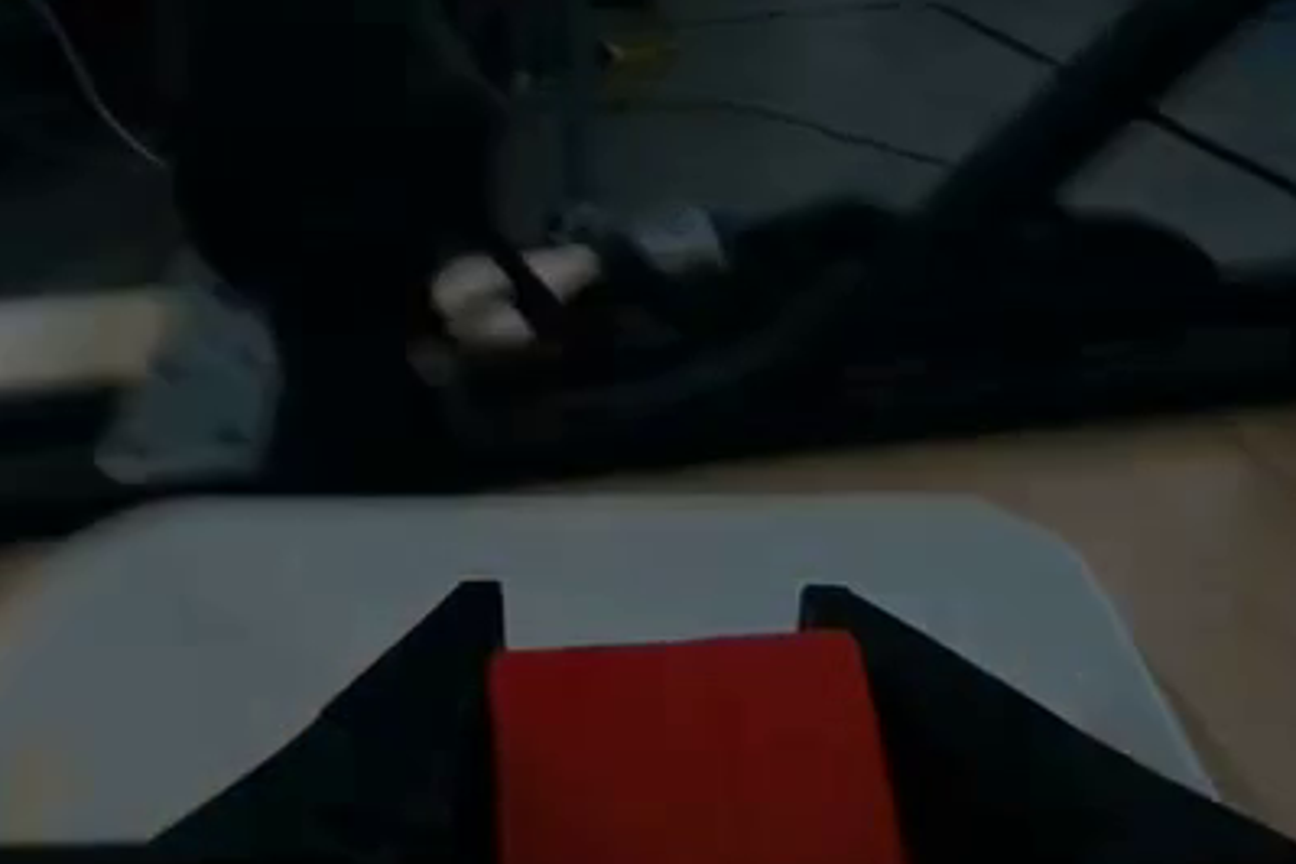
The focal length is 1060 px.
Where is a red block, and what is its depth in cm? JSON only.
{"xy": [709, 823], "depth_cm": 7.2}
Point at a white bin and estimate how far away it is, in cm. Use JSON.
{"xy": [203, 677], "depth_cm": 21.4}
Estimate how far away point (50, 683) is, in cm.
19.3
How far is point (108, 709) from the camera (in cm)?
20.1
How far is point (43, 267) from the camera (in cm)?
246.5
